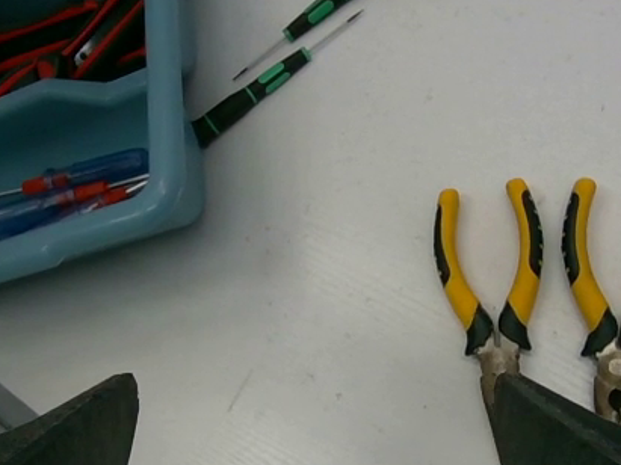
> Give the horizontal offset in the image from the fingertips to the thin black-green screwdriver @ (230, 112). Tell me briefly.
Looks like 6cm to the left.
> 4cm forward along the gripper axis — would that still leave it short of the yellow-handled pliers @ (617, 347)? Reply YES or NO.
YES
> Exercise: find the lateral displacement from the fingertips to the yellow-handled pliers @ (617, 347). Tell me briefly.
Just about 15cm to the right.
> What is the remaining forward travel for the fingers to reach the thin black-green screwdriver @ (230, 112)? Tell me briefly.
About 30cm, forward only.
